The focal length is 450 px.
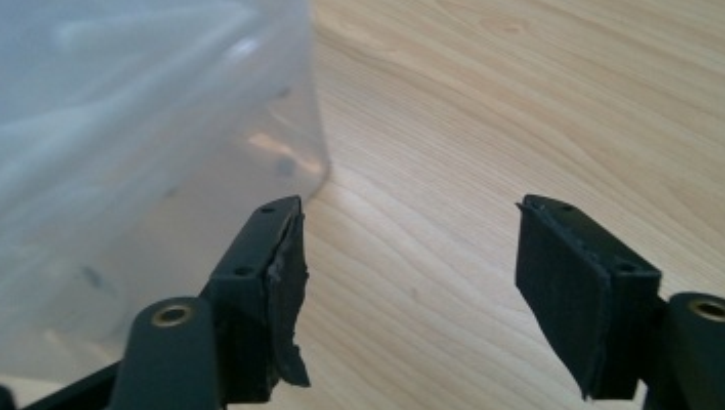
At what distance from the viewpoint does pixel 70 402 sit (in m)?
0.065

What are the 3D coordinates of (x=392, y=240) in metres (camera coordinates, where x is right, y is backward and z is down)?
(0.016, -0.238, 0.019)

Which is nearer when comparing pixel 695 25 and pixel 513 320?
pixel 513 320

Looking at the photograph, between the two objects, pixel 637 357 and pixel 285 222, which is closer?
pixel 637 357

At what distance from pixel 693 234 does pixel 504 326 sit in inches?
4.47

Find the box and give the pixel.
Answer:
[95,136]

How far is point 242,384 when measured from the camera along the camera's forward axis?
7.4 centimetres

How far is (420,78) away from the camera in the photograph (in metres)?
0.293

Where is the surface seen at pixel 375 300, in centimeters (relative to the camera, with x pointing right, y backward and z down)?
(0.7, -22.3, 4.7)

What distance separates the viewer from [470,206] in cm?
24.4

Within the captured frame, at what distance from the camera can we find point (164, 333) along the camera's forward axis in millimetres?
64

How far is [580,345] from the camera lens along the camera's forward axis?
7.5cm

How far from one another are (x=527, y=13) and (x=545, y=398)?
0.258 metres

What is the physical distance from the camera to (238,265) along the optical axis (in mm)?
75

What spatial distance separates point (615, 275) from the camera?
0.067 metres

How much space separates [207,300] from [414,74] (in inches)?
9.95

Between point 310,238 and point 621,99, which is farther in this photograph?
point 621,99

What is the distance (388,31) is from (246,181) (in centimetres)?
15.4
